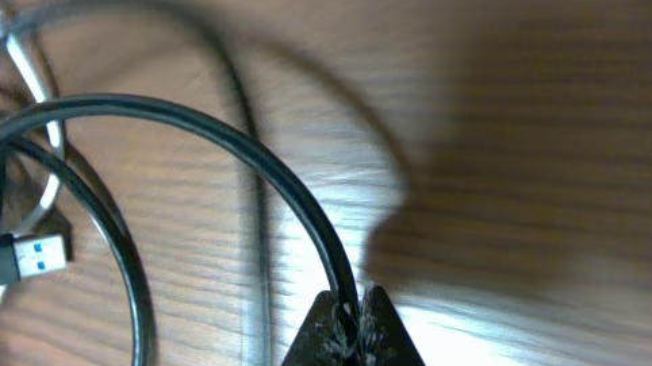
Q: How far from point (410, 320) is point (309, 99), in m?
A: 0.057 meters
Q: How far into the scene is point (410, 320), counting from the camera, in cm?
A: 10.4 centimeters
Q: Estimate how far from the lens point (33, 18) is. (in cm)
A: 12.5 centimeters
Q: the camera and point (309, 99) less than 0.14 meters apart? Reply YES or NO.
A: YES
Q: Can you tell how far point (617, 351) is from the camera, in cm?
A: 8.9 centimeters
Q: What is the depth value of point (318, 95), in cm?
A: 10.1 centimeters
